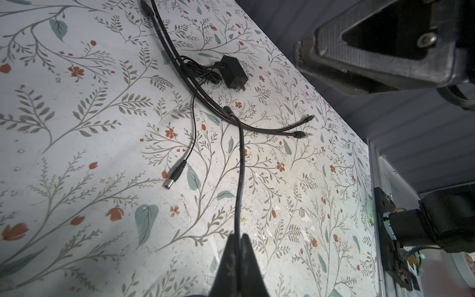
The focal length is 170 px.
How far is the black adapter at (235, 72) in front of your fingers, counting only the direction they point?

259 millimeters

